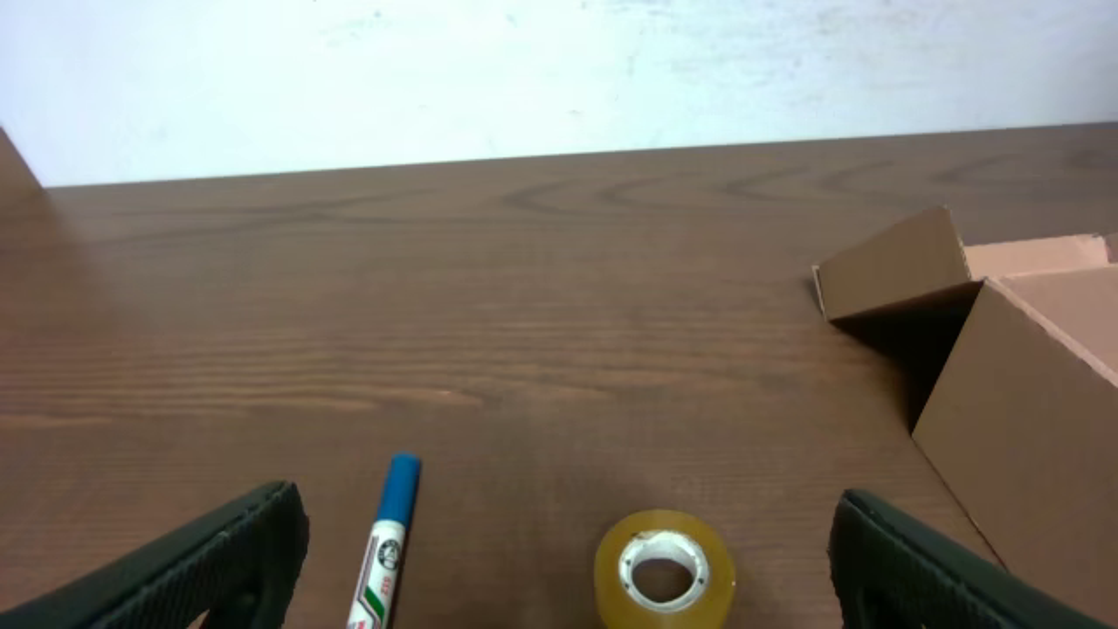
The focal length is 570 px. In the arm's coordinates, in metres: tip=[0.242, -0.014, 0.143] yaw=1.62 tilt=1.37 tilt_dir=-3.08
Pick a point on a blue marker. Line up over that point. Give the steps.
Blue marker: at (386, 523)
Going straight down, the gripper lands: below the picture
Gap right in the picture ≈ -0.087 m
Gap up in the picture ≈ 0.089 m
Picture right, in the arm's axes = (cos(yaw), sin(yaw)) = (cos(1.62), sin(1.62)) = (-0.049, 0.999)
Picture up, in the arm's axes = (-sin(yaw), cos(yaw)) = (-0.999, -0.049)
Move = gap right · picture right + gap up · picture up = -0.087 · (-0.049, 0.999) + 0.089 · (-0.999, -0.049) = (-0.085, -0.091) m
New position = tip + move = (0.242, -0.014) + (-0.085, -0.091) = (0.157, -0.105) m
Distance to move = √((-0.085)² + (-0.091)²) = 0.125 m
Lined up to begin with (within 0.02 m)? 0.125 ≥ 0.02, so no
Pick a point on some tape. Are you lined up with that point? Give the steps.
Tape: at (657, 533)
Going straight down, the gripper lands: below the picture
Gap right in the picture ≈ 0.033 m
Gap up in the picture ≈ 0.078 m
Picture right, in the arm's axes = (cos(yaw), sin(yaw)) = (cos(1.62), sin(1.62)) = (-0.049, 0.999)
Picture up, in the arm's axes = (-sin(yaw), cos(yaw)) = (-0.999, -0.049)
Move = gap right · picture right + gap up · picture up = 0.033 · (-0.049, 0.999) + 0.078 · (-0.999, -0.049) = (-0.080, 0.029) m
New position = tip + move = (0.242, -0.014) + (-0.080, 0.029) = (0.162, 0.015) m
Distance to move = √((-0.080)² + 0.029²) = 0.085 m
Lined up (within 0.02 m)? 0.085 ≥ 0.02, so no
